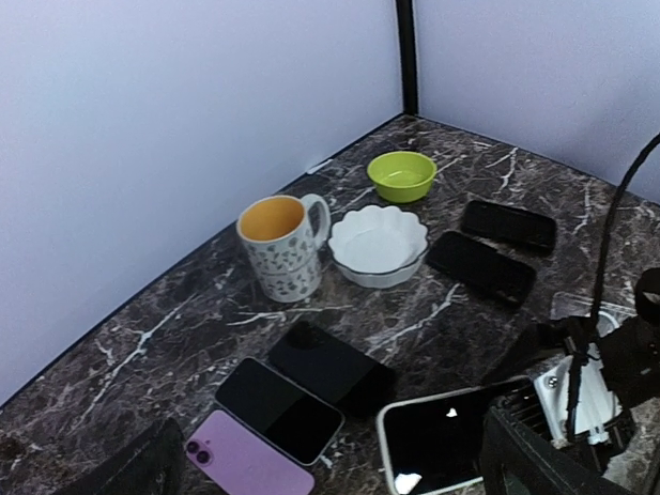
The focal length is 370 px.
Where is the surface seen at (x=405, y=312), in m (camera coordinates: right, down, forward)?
(0.095, 0.082, 0.450)

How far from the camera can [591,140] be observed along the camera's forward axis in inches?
24.34

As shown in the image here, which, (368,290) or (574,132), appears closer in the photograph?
(368,290)

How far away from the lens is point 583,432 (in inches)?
6.88

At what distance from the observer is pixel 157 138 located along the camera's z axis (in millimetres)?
501

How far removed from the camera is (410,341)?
0.42 metres

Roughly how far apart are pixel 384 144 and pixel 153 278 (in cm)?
53.4

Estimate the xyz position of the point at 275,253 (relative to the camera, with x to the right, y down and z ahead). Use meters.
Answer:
(-0.062, 0.007, 0.417)

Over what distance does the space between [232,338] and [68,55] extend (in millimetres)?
441

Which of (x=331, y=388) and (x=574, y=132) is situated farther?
(x=574, y=132)

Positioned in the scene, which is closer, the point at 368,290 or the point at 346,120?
the point at 368,290

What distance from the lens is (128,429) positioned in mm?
374

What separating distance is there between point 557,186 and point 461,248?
273 mm

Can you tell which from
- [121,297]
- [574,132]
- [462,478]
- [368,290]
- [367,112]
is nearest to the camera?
[462,478]

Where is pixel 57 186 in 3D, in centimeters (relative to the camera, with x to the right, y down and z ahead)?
(-38.1, -8.5, 41.0)

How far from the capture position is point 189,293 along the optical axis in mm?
529

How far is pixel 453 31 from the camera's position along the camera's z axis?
2.321 ft

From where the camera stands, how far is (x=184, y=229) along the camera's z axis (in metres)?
0.60

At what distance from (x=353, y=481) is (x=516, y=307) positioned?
0.939ft

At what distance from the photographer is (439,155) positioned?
0.70 metres

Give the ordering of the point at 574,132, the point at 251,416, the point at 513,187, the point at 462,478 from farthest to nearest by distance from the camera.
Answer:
the point at 574,132
the point at 513,187
the point at 251,416
the point at 462,478

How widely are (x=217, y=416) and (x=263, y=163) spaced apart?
0.46m

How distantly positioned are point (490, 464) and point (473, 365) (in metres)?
0.33
